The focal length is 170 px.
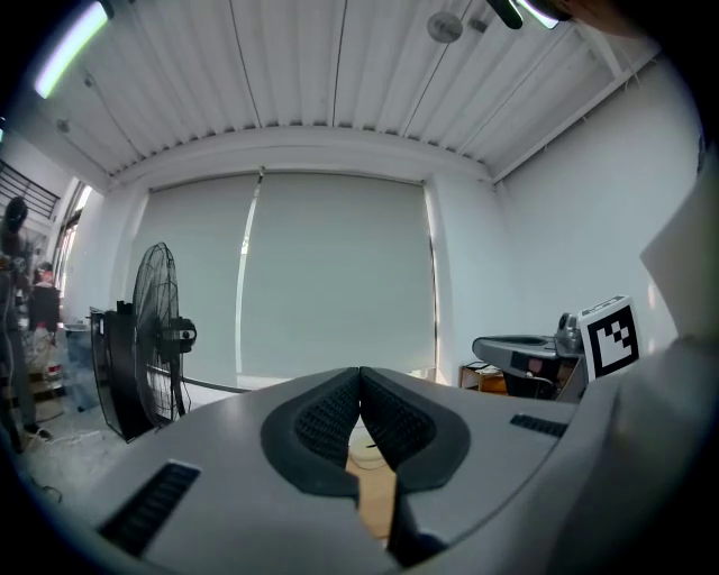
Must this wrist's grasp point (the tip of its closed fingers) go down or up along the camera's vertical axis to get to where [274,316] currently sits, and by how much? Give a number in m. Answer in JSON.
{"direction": "down", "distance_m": 0.255}

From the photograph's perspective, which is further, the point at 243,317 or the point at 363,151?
the point at 363,151

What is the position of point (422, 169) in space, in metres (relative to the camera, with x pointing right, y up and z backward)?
(0.794, 1.430, -1.840)

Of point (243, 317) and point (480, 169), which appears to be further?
point (480, 169)

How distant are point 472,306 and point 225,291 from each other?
8.106 ft

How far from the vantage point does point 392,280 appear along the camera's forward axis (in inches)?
67.21

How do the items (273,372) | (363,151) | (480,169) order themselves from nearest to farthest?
1. (273,372)
2. (363,151)
3. (480,169)

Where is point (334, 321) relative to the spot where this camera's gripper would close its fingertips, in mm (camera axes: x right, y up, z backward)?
(-244, -311, -1424)

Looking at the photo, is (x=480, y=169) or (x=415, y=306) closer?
(x=415, y=306)

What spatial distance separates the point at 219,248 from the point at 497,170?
370.5 centimetres

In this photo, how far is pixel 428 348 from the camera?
166.5 centimetres

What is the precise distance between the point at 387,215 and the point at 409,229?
0.997 feet

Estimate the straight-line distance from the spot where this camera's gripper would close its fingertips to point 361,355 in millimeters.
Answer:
1554

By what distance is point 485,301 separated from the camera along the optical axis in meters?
1.62

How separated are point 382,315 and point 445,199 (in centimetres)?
151.2

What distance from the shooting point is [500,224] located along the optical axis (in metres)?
1.92

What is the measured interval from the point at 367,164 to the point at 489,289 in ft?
6.59

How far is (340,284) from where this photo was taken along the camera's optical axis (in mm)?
1600

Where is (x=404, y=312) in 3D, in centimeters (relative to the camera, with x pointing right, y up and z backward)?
(45.8, -30.9, -167.8)

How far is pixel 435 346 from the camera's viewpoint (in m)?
1.69

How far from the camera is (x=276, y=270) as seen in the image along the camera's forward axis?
150.9 cm

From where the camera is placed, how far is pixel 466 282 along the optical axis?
1602 millimetres

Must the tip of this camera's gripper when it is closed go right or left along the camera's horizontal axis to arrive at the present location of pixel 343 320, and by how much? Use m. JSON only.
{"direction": "left", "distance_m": 0.162}

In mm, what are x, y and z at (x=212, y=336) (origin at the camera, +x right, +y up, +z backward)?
(-1416, -523, -1301)

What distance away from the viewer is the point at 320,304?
1536 millimetres

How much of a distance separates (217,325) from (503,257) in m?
3.34

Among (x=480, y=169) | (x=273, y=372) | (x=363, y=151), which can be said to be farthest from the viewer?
(x=480, y=169)
